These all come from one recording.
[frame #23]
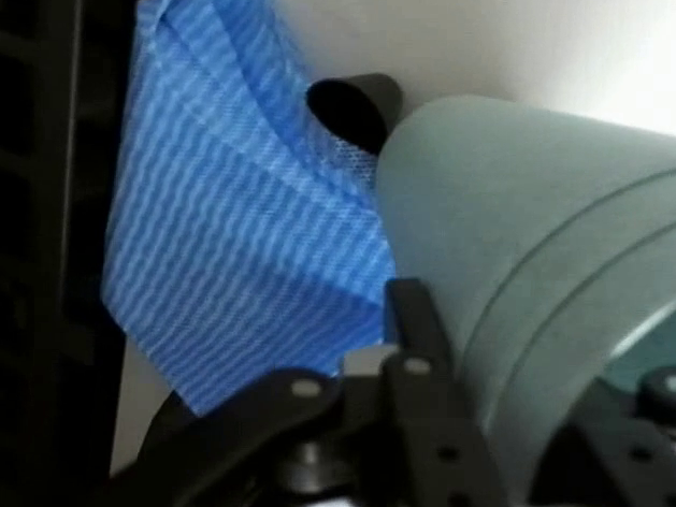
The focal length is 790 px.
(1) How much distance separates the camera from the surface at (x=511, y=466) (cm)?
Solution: 11.6 cm.
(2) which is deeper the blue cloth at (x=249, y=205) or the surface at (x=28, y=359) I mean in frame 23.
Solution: The surface at (x=28, y=359).
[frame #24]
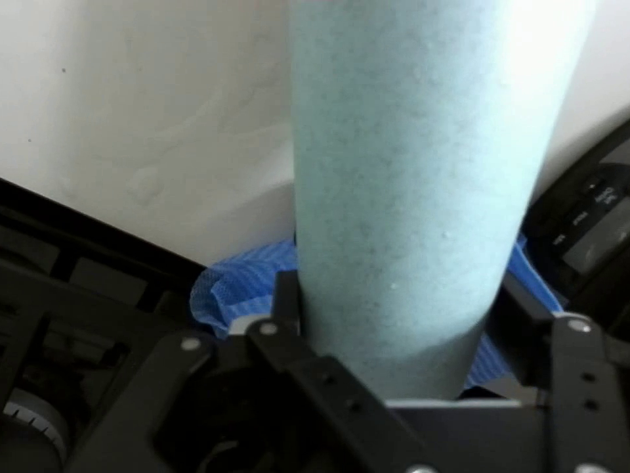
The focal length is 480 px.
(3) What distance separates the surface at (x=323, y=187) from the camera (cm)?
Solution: 11.3 cm.
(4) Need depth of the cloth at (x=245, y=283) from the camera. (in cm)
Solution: 23.3 cm.
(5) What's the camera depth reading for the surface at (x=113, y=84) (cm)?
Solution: 19.9 cm.
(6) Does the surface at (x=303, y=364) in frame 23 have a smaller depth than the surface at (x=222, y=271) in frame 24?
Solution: No.
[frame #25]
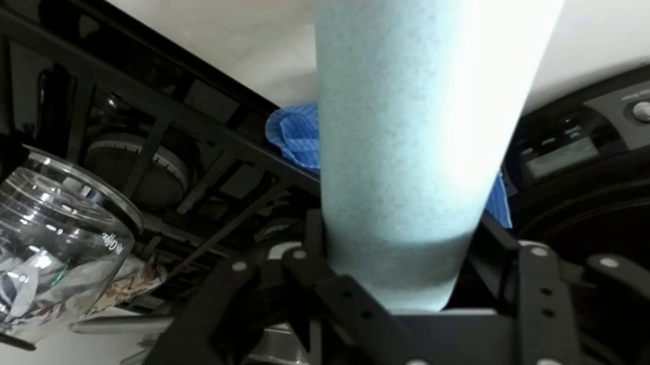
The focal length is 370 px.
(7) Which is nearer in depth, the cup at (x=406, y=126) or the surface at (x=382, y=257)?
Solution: The cup at (x=406, y=126).
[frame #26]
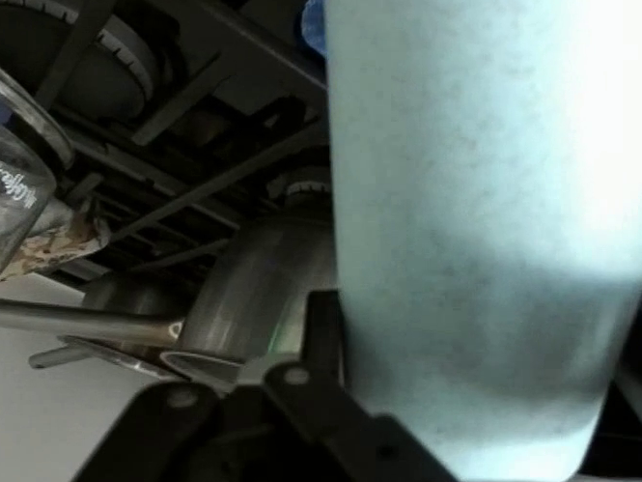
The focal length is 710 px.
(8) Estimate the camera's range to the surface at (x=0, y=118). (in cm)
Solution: 34.9 cm.
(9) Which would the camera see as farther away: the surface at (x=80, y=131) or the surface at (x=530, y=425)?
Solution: The surface at (x=80, y=131).
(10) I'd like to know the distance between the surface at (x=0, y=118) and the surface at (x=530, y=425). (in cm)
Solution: 30.3 cm.
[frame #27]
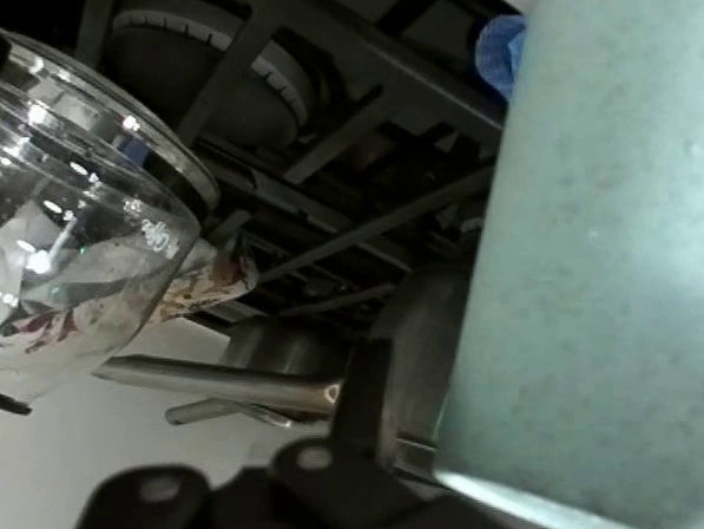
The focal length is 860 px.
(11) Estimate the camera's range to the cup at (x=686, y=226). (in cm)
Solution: 12.2 cm.
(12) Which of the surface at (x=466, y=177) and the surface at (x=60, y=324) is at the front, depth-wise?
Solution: The surface at (x=466, y=177).
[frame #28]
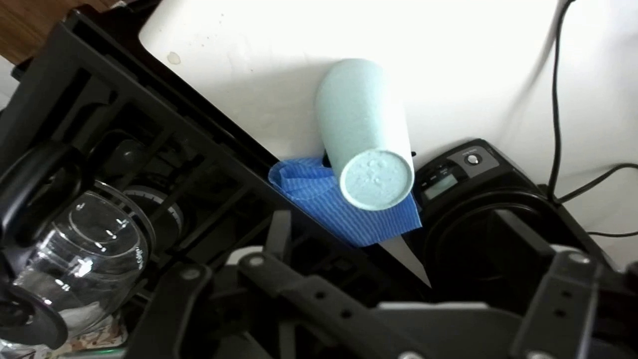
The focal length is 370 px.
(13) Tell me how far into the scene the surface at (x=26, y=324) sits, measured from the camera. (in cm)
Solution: 34.1 cm.
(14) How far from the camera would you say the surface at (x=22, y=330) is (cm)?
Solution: 34.8 cm.
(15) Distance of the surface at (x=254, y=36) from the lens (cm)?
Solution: 36.1 cm.
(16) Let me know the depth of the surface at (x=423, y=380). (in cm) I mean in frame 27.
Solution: 38.2 cm.
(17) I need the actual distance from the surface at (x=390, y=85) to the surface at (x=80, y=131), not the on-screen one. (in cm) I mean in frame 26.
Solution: 40.2 cm.
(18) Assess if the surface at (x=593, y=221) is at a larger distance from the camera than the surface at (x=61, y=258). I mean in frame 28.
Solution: Yes.
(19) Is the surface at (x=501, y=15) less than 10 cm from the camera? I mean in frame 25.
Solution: Yes.
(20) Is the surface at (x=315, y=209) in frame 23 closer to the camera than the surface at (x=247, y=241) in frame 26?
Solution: Yes.
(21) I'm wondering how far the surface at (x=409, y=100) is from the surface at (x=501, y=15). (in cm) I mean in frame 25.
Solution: 2.7 cm.
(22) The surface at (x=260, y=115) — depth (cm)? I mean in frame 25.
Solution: 28.9 cm.
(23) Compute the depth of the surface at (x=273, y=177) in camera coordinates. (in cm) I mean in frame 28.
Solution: 44.1 cm.
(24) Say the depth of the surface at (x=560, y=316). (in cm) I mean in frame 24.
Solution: 12.9 cm.
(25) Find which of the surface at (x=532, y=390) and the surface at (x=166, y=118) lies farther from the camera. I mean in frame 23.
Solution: The surface at (x=166, y=118).
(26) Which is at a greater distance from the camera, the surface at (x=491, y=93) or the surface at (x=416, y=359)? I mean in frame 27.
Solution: The surface at (x=416, y=359).
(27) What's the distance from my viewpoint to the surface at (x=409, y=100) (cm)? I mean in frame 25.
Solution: 9.5 cm.
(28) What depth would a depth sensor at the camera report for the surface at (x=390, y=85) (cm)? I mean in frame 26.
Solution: 10.5 cm.
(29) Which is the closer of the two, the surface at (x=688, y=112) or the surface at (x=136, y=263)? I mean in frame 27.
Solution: The surface at (x=688, y=112).
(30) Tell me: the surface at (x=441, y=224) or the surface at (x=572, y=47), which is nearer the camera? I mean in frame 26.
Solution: The surface at (x=572, y=47).
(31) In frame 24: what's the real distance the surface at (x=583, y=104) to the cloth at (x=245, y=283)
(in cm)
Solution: 18.1 cm.
